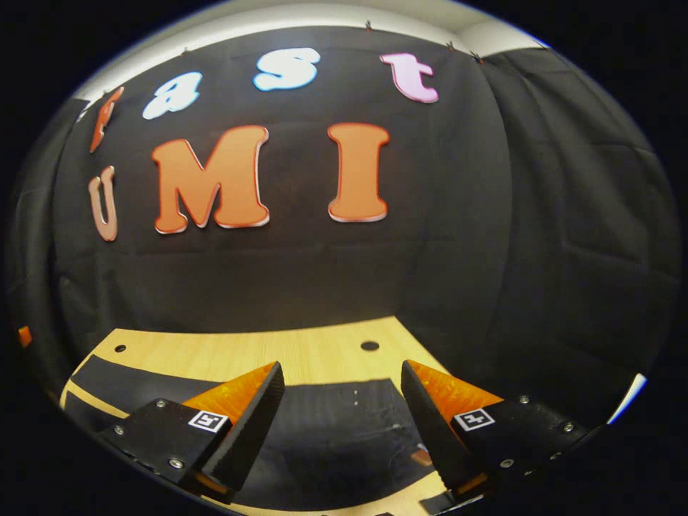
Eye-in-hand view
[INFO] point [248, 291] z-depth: 66.8 centimeters.
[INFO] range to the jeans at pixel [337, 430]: 30.0 centimeters.
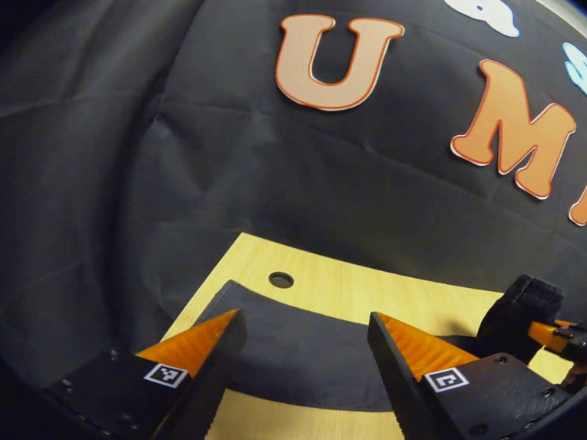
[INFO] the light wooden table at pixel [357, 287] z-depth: 54.1 centimeters.
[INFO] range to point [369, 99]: 42.7 centimeters.
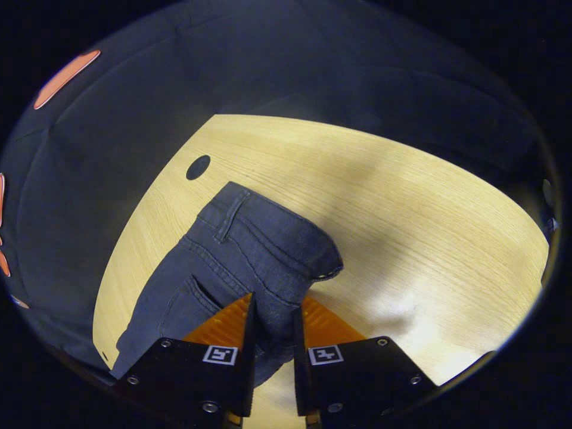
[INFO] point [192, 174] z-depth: 31.1 centimeters.
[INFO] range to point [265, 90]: 41.1 centimeters.
